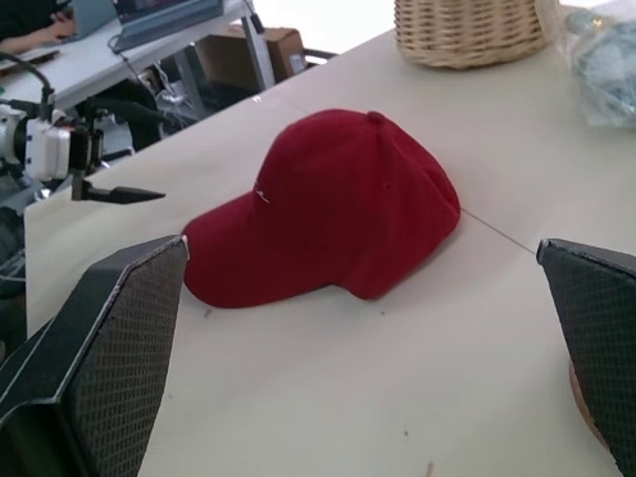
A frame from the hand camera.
What is the distance between the camera and the surface at [616, 101]?
1) 458mm
2) 320mm
3) 654mm
Answer: 1)
Report the depth value at the surface at [431, 335].
1) 368mm
2) 175mm
3) 84mm
Answer: 1)
I need to know which of the surface at [462, 431] and the surface at [419, 264] is farther from the camera.
1) the surface at [462, 431]
2) the surface at [419, 264]
Answer: 2)
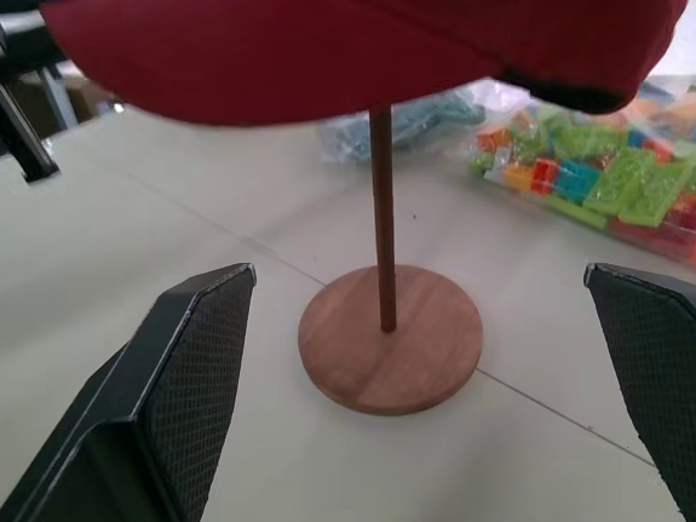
What is the distance between the camera and the wooden hat stand near [390, 327]?
1) 374mm
2) 673mm
Answer: 1)
Report the depth value at the surface at [193, 224].
1) 1077mm
2) 515mm
Answer: 2)
I need to know which of the surface at [633, 293] and the surface at [162, 189] is farther from the camera.
1) the surface at [633, 293]
2) the surface at [162, 189]
Answer: 2)
